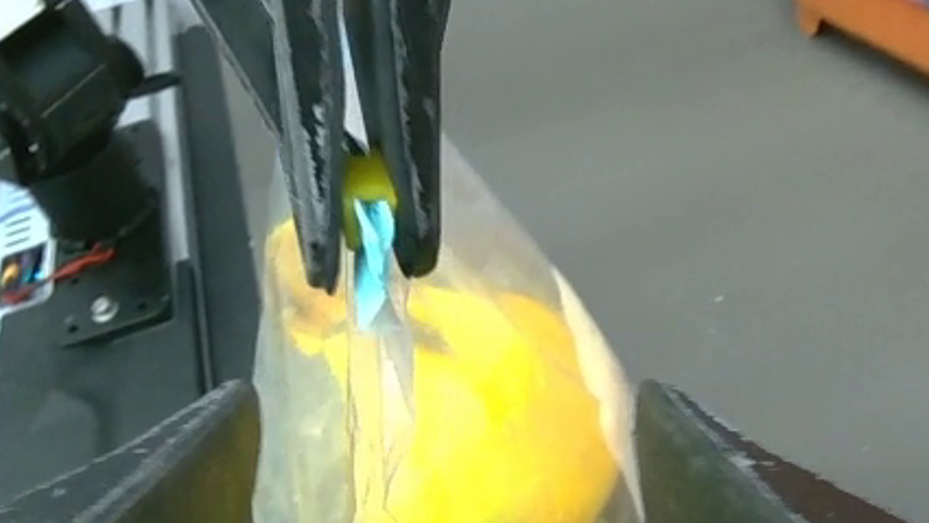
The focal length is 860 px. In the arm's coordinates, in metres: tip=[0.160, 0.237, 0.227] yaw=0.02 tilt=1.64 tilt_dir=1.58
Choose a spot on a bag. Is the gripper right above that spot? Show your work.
Bag: pixel (451, 513)
Where the gripper would land: (446, 401)
Gap right in the picture: about -0.006 m
Gap up in the picture: about 0.004 m
Picture right, in the arm's axes = (cos(yaw), sin(yaw)) = (cos(0.02), sin(0.02)) = (1.000, 0.020)
Picture up, in the arm's axes = (-sin(yaw), cos(yaw)) = (-0.020, 1.000)
Move = gap right * picture right + gap up * picture up = -0.006 * (1.000, 0.020) + 0.004 * (-0.020, 1.000) = (-0.006, 0.004) m
New position = tip + move = (0.160, 0.237) + (-0.006, 0.004) = (0.154, 0.241) m
Distance to move = sqrt((-0.006)^2 + 0.004^2) = 0.007 m
Lined up (within 0.02 m)? 0.007 < 0.02, so yes
